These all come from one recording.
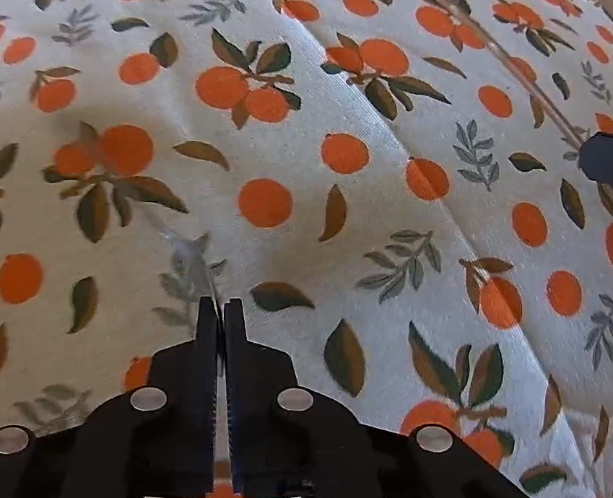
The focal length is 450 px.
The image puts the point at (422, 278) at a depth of 168 mm.
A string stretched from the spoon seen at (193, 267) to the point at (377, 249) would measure 70 mm.
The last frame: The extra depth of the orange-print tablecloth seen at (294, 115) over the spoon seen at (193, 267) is 33 mm.
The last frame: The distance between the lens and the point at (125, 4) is 208 mm.
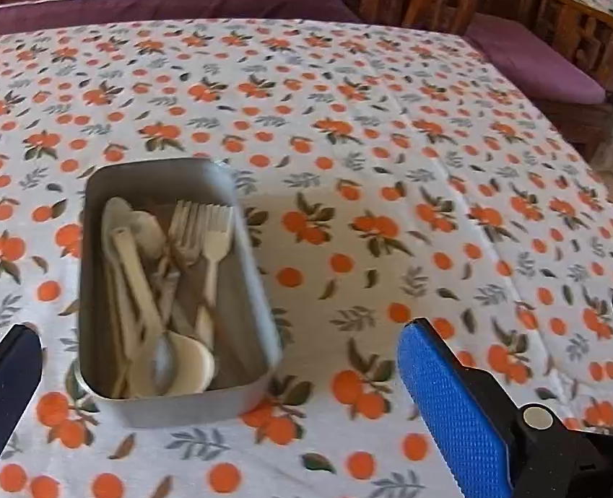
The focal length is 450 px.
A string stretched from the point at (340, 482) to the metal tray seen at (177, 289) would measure 190 mm.
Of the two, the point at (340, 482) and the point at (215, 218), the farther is the point at (215, 218).
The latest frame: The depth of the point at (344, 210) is 434 mm.
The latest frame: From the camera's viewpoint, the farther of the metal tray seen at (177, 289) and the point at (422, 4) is the point at (422, 4).
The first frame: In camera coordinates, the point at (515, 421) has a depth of 151 mm.
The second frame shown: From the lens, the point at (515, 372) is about 341 mm away.
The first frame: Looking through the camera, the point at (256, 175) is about 176 mm away.
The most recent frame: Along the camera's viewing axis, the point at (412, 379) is 115 mm out.
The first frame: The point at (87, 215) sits 159 mm from the camera.
